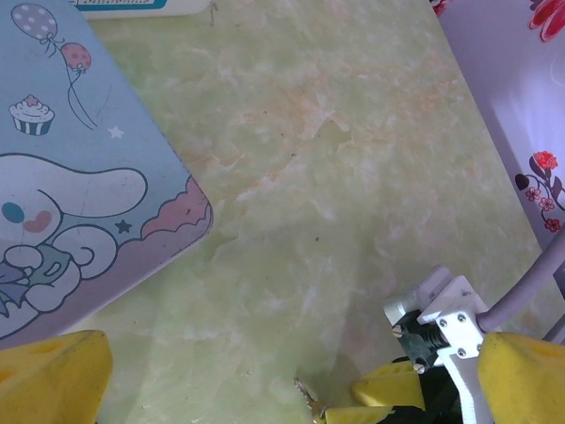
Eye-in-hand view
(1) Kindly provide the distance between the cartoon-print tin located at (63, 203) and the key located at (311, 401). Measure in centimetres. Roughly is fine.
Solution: approximately 20 cm
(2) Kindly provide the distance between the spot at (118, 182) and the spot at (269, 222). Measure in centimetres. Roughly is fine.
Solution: approximately 14 cm
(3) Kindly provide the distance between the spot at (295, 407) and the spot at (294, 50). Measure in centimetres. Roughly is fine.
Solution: approximately 30 cm
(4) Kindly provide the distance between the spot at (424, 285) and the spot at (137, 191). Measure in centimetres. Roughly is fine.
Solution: approximately 14 cm
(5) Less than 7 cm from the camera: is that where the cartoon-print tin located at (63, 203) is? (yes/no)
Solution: no
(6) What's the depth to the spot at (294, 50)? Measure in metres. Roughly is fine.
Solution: approximately 0.34 m
